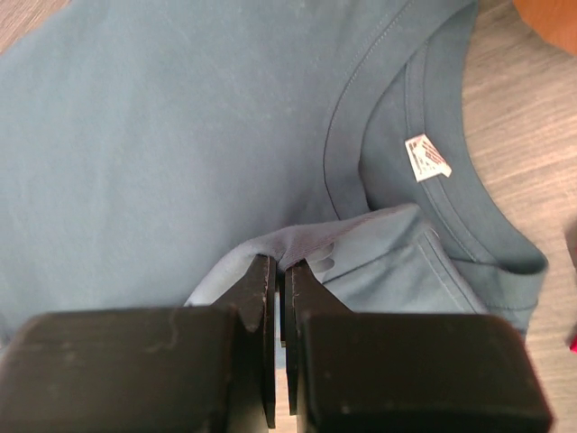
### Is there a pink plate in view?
no

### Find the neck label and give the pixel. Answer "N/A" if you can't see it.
425,156

